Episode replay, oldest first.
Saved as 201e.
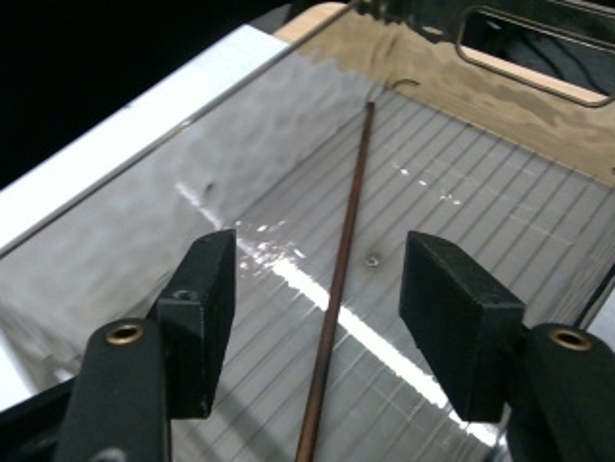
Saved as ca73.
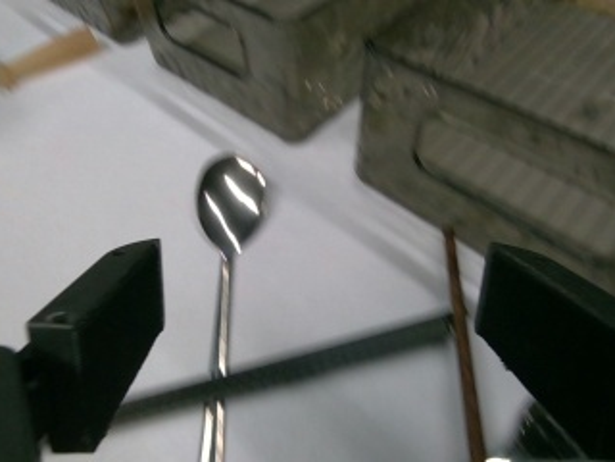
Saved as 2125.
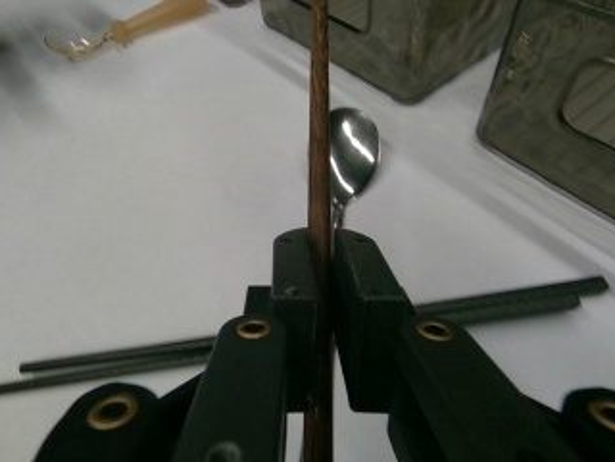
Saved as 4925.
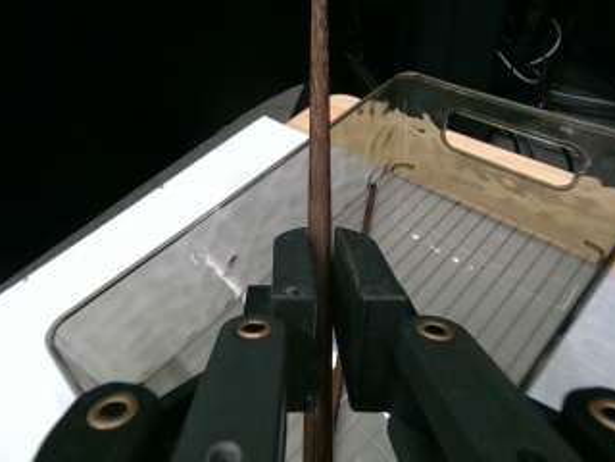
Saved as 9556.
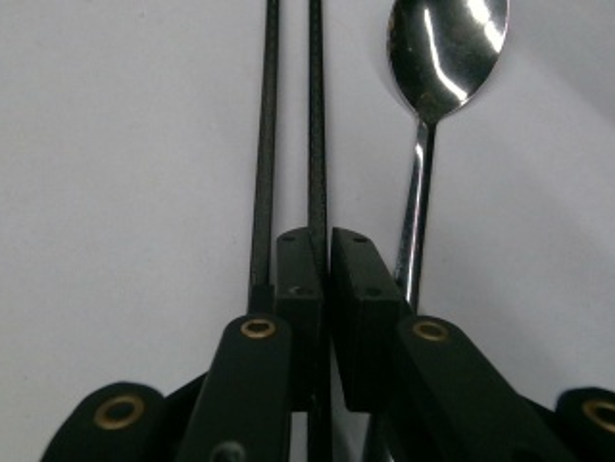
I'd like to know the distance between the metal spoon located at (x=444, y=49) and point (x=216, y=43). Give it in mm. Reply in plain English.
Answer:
Measured in 3D, the distance from the metal spoon located at (x=444, y=49) to point (x=216, y=43) is 75 mm.
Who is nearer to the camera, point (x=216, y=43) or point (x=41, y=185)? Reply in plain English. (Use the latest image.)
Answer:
Of point (x=216, y=43) and point (x=41, y=185), the shallower in depth is point (x=41, y=185).
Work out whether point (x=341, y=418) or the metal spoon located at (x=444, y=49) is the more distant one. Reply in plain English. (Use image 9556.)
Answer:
Looking at point (x=341, y=418) and the metal spoon located at (x=444, y=49), the one further back is the metal spoon located at (x=444, y=49).
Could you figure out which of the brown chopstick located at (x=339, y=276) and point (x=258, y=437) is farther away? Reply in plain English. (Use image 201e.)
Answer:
Of the two, the brown chopstick located at (x=339, y=276) and point (x=258, y=437), the farther is the brown chopstick located at (x=339, y=276).
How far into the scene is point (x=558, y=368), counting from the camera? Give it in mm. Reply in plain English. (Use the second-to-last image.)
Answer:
Point (x=558, y=368) has a depth from the camera of 216 mm.
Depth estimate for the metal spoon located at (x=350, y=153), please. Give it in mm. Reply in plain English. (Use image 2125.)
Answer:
The distance from the camera to the metal spoon located at (x=350, y=153) comes out to 209 mm.
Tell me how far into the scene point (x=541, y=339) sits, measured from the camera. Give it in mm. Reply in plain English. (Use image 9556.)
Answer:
Measured from the camera, point (x=541, y=339) is 108 mm away.
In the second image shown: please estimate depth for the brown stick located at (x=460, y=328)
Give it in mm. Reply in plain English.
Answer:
Along the camera's viewing axis, the brown stick located at (x=460, y=328) is 175 mm out.
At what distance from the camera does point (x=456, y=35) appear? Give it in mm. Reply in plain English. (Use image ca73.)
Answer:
The image puts point (x=456, y=35) at a depth of 233 mm.
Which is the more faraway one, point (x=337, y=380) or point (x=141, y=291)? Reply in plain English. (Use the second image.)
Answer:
Of point (x=337, y=380) and point (x=141, y=291), the more remote from the camera is point (x=337, y=380).
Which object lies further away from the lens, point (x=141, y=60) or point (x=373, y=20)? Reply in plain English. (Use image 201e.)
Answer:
Seen from the camera, of point (x=141, y=60) and point (x=373, y=20) the further one is point (x=141, y=60).
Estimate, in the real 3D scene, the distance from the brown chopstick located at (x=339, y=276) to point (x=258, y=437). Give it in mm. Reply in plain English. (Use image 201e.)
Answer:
The straight-line distance between the brown chopstick located at (x=339, y=276) and point (x=258, y=437) is 81 mm.
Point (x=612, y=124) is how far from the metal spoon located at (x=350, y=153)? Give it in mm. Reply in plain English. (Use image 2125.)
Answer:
The actual distance between the metal spoon located at (x=350, y=153) and point (x=612, y=124) is close to 124 mm.
